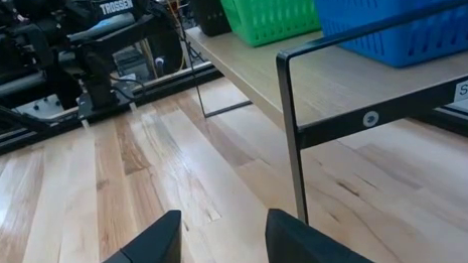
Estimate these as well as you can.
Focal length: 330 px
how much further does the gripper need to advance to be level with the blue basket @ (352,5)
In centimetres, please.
14.2
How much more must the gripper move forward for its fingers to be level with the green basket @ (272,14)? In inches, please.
8.3
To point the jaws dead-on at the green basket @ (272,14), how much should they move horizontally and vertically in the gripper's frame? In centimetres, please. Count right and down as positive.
[+5.8, -8.1]
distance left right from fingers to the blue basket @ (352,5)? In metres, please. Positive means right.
+0.095
